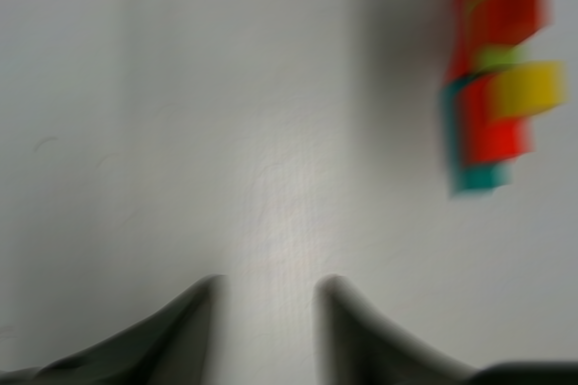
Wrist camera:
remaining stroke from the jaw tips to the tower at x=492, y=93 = 6.0 inches
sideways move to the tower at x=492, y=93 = 5.1 inches to the right
